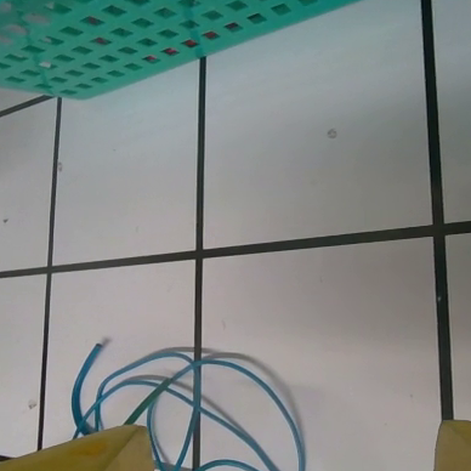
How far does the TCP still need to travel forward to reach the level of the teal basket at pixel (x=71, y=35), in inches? 4.8 inches.
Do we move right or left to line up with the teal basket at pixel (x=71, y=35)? Left.
